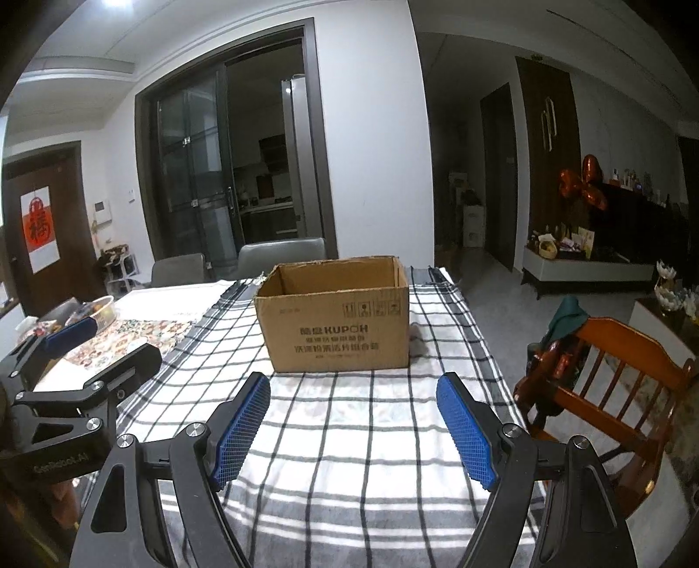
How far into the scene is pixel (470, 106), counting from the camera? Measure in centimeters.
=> 279.8
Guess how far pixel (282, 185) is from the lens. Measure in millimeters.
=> 3665
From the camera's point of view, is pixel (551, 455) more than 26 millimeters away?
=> Yes.
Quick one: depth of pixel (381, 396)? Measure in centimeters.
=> 38.7
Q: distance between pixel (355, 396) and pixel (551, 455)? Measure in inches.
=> 13.7
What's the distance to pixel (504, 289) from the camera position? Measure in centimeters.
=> 225.7
